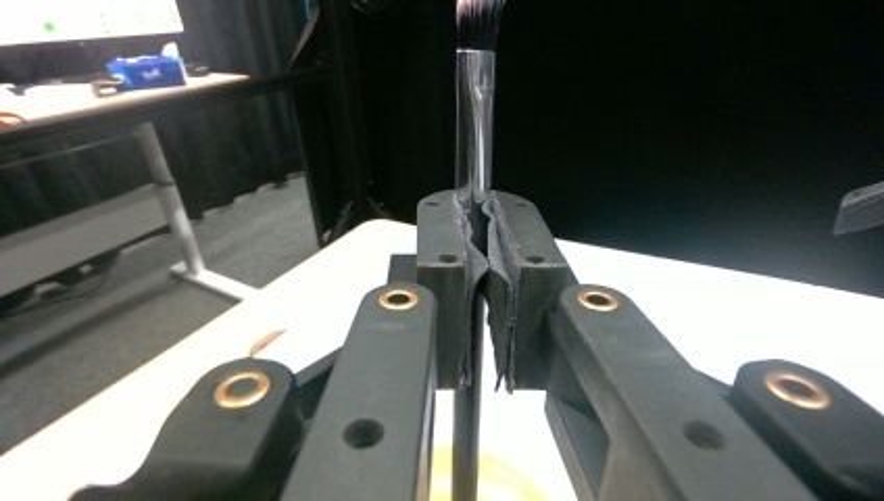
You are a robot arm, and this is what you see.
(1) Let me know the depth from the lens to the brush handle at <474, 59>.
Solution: 10.2 centimetres
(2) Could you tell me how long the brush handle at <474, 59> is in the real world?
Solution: 3.7 centimetres
